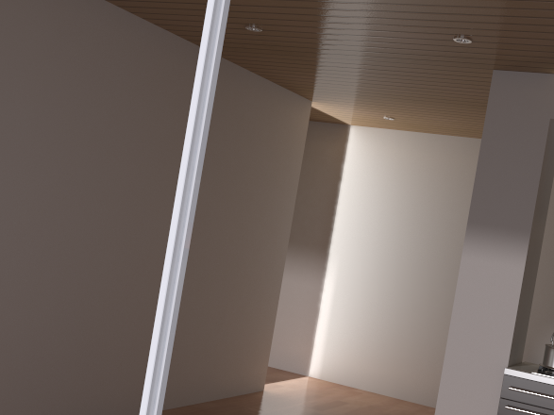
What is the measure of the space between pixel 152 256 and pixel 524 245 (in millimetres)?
2583

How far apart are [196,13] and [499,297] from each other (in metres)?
2.52

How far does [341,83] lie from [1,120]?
279 centimetres

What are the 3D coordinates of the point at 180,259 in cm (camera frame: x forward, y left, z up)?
(204, 23, -13)

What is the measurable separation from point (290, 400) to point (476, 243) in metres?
2.97

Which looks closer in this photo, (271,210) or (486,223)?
(486,223)

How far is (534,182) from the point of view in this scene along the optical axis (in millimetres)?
4979

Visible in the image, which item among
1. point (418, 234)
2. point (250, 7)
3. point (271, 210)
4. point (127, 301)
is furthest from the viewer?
point (418, 234)

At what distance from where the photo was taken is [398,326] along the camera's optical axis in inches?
330

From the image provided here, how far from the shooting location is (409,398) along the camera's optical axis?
8.24m

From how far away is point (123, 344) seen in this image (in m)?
5.83

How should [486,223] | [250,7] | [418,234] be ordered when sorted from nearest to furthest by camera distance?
[250,7] → [486,223] → [418,234]

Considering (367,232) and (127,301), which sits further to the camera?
(367,232)

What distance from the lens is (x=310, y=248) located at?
894 centimetres

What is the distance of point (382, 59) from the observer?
548 centimetres

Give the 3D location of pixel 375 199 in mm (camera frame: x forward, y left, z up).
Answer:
(8643, -1019, 83)

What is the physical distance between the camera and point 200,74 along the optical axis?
203cm

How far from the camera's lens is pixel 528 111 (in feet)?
16.5

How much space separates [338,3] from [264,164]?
9.57ft

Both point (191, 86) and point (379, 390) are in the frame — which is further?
point (379, 390)

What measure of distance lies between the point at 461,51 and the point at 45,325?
298 centimetres

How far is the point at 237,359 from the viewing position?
283 inches

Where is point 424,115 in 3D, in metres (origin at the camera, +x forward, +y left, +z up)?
(7.38, -1.30, 0.81)
